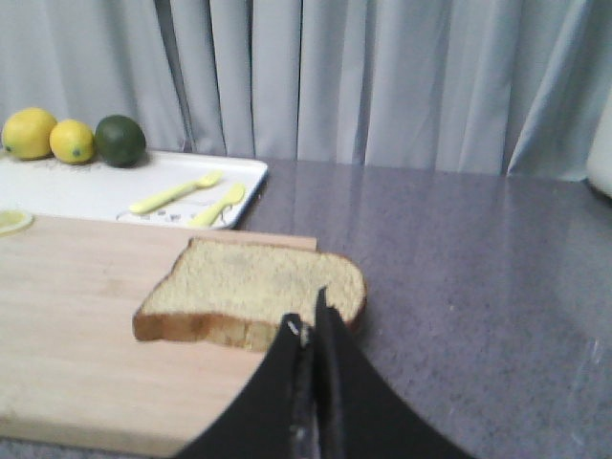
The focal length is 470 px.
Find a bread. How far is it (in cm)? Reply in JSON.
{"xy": [226, 292], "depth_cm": 31.5}
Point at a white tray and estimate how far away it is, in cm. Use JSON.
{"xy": [97, 190], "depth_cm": 58.1}
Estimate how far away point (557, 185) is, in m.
0.727
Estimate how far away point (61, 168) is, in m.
0.655
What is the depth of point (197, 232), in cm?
44.4
